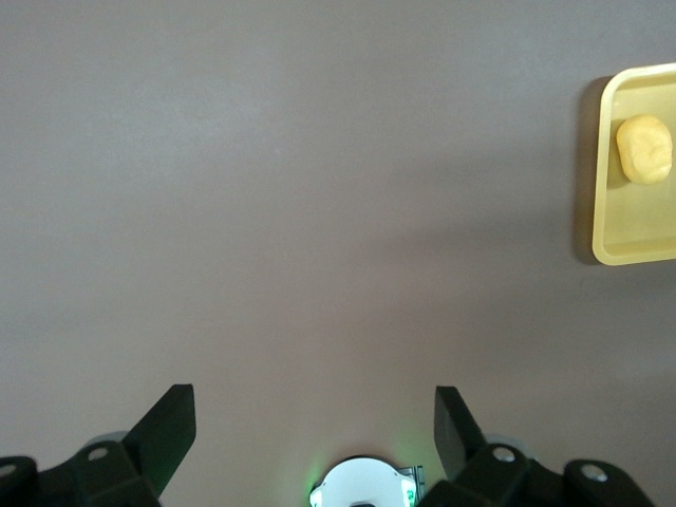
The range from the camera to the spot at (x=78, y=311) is 62.1 cm.
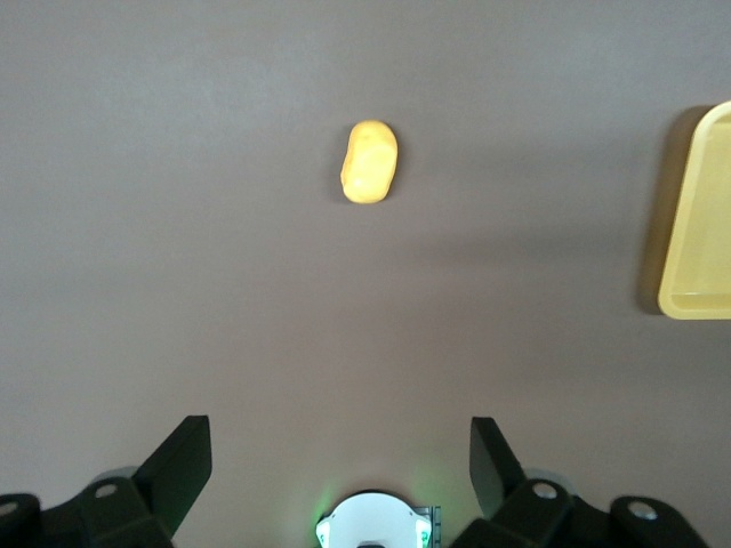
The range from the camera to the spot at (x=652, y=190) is 52.4 cm.
